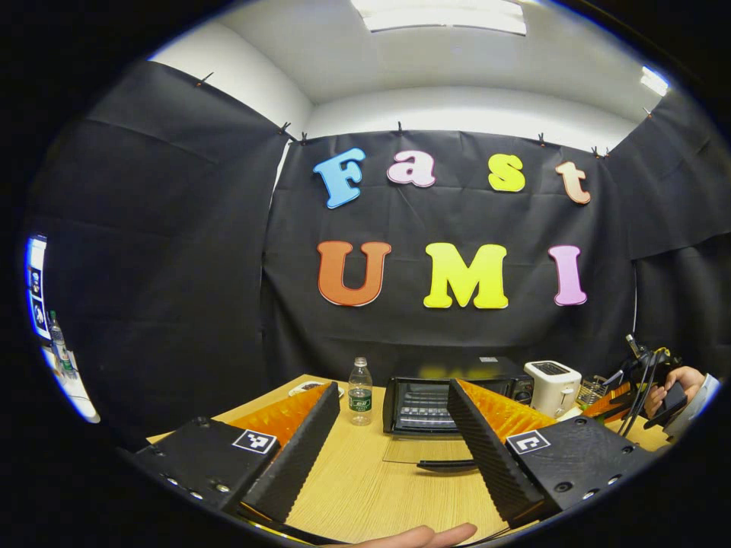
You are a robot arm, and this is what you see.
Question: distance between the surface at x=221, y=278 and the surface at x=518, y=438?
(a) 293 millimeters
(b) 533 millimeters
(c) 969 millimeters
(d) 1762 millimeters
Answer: (c)

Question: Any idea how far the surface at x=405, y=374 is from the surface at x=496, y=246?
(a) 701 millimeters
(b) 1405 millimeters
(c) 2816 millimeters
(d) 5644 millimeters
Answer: (a)

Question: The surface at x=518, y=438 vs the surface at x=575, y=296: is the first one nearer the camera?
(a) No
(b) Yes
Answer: (b)

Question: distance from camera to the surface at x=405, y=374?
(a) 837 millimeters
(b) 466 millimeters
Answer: (b)

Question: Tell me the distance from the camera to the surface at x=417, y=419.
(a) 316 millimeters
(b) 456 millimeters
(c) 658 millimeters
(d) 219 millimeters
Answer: (b)

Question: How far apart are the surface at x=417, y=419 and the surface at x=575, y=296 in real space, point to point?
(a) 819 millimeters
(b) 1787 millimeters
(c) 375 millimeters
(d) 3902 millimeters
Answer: (a)

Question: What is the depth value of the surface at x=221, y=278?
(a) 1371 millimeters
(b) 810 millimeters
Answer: (b)

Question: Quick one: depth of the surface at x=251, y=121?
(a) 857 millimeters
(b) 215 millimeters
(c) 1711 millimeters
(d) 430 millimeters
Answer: (a)

